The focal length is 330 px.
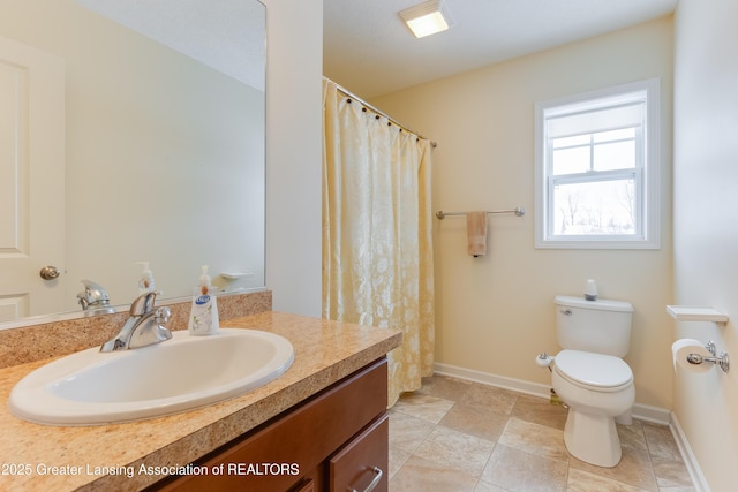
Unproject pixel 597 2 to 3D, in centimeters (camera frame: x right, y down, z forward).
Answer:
(124, -132, 180)

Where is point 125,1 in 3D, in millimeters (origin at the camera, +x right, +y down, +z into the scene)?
(-683, -685, 929)

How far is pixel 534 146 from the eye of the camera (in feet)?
7.52

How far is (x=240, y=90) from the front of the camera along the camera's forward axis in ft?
3.94

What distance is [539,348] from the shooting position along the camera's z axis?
2.31 m

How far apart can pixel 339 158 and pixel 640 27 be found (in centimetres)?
200

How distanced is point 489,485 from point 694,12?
7.72 ft

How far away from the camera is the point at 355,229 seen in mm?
1817

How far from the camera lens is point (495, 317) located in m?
2.47

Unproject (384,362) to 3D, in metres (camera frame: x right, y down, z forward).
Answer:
(0.04, 0.32, 0.91)

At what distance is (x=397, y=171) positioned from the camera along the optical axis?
2209 mm

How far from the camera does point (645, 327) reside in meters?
2.01

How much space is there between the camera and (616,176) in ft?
6.99

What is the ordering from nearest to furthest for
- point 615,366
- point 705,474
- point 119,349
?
1. point 119,349
2. point 705,474
3. point 615,366

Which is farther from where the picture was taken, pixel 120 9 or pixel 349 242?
pixel 349 242

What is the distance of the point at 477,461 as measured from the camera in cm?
164

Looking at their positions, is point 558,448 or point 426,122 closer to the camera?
point 558,448

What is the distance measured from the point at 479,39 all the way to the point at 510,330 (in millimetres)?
1986

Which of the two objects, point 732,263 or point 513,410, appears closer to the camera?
point 732,263

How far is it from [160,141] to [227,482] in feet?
3.08

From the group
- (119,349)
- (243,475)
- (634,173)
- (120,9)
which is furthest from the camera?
(634,173)

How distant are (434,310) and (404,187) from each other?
40.1 inches

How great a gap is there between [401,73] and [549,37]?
3.29ft
